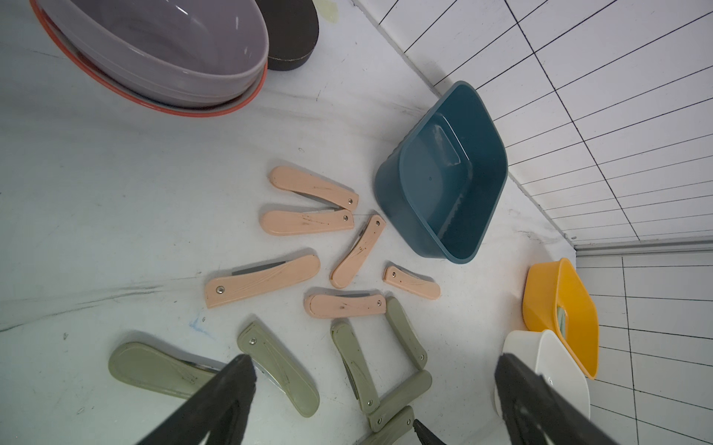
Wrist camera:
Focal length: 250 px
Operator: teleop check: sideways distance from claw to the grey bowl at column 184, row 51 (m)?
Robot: 0.142 meters to the left
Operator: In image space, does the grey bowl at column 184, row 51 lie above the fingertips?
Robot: yes
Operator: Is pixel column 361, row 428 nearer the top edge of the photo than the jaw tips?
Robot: no
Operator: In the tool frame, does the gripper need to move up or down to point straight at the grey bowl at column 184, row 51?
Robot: up
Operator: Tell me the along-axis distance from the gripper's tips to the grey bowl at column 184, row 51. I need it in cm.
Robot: 16.6 centimeters
